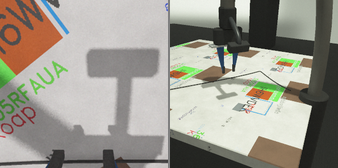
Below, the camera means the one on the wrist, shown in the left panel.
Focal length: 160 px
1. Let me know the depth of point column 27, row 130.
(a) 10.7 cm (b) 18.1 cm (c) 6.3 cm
b
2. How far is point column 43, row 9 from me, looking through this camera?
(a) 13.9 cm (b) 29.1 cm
a
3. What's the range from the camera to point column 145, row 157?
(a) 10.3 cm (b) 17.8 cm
b
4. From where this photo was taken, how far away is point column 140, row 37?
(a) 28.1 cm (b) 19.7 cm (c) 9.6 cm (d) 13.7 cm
d
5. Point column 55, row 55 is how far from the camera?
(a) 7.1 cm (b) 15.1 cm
b
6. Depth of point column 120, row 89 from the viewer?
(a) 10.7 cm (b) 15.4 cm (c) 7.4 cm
b
